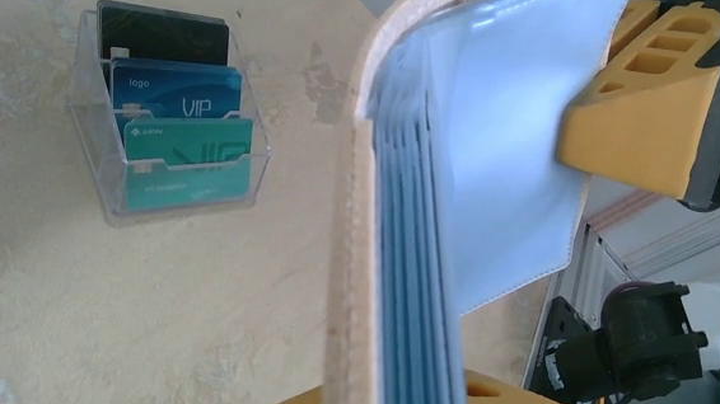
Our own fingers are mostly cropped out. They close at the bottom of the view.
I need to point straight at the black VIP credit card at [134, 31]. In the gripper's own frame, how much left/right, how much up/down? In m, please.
Aligning the claw with the black VIP credit card at [134, 31] in the end effector's frame takes 0.174 m to the left and 0.036 m up.
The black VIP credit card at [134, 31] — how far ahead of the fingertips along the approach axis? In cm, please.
The black VIP credit card at [134, 31] is 26.1 cm ahead.
